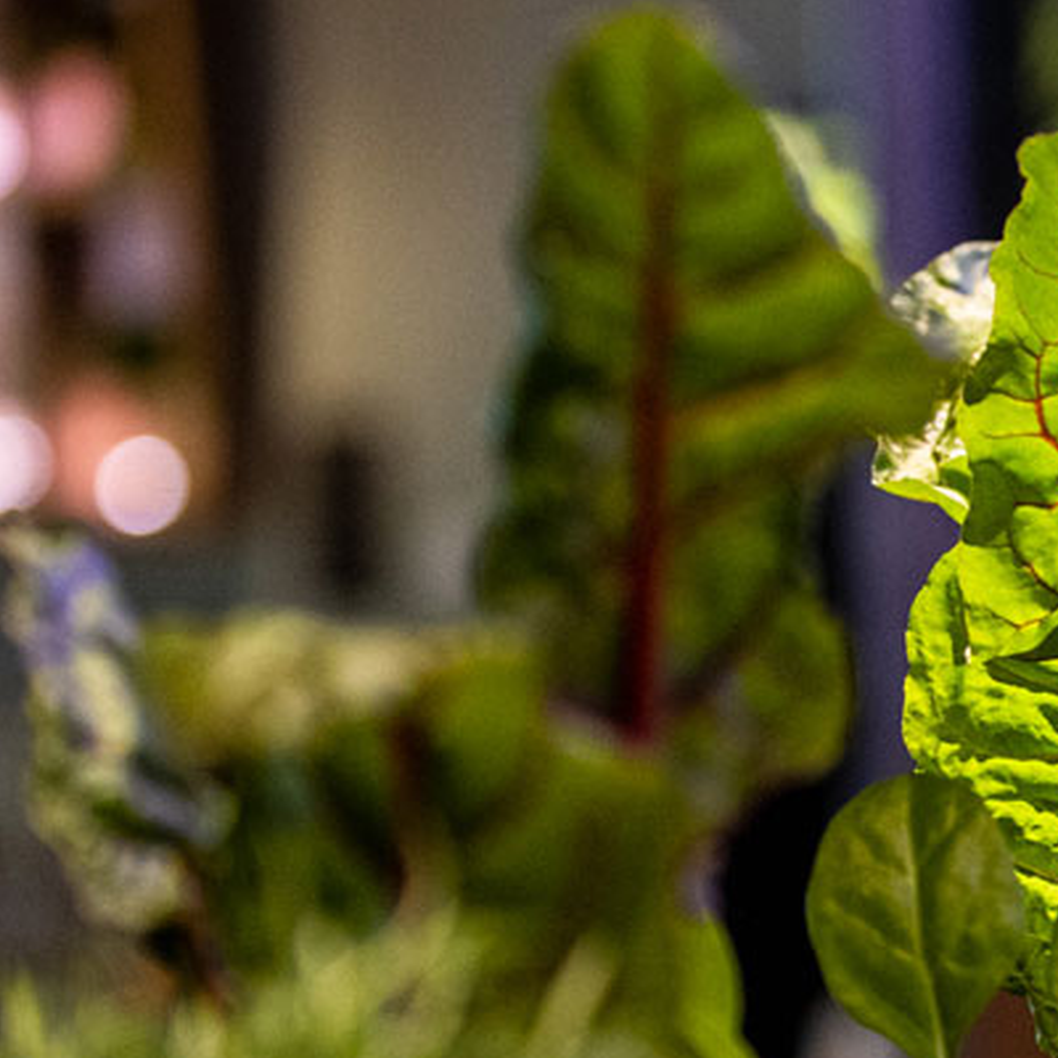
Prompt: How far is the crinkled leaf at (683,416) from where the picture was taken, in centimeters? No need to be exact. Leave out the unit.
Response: 63

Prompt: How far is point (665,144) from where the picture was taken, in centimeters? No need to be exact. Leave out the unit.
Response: 62

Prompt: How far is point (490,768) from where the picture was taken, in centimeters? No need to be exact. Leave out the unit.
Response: 59

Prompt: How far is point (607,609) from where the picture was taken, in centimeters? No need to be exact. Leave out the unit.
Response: 64

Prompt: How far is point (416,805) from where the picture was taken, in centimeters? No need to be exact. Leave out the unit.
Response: 59

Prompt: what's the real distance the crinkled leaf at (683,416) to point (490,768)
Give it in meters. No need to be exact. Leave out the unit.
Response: 0.07

